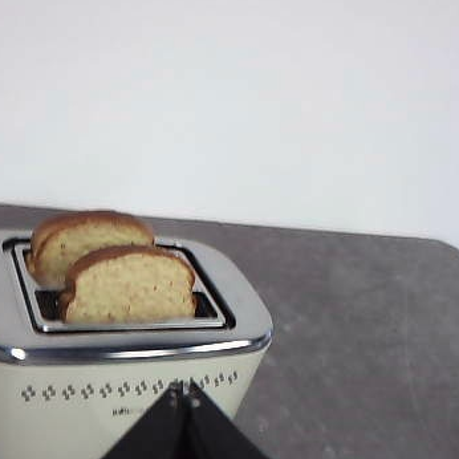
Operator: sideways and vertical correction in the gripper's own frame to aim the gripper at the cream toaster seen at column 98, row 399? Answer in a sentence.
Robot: You'd move 6.0 cm to the left and 15.6 cm down.
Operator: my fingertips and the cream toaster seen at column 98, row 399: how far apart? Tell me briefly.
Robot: approx 30.6 cm
